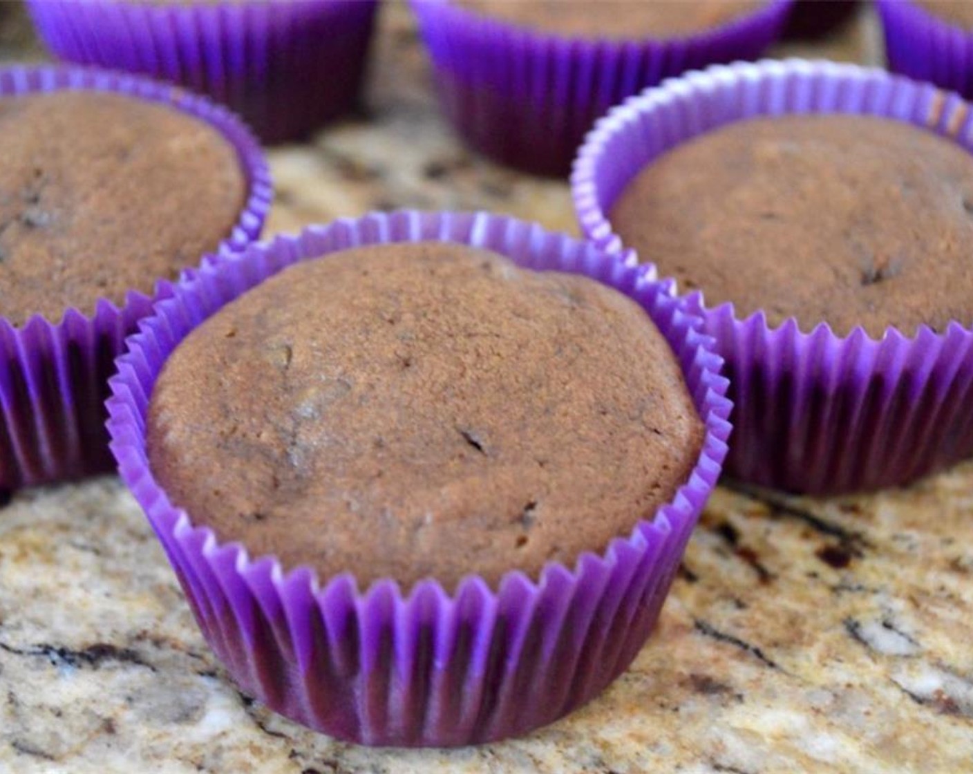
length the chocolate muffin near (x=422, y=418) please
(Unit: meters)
0.063
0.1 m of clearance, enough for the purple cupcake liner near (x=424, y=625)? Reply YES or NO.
YES
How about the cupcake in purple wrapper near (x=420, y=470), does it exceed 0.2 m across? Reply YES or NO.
NO
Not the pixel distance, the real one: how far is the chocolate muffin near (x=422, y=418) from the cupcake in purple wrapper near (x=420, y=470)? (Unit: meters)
0.008
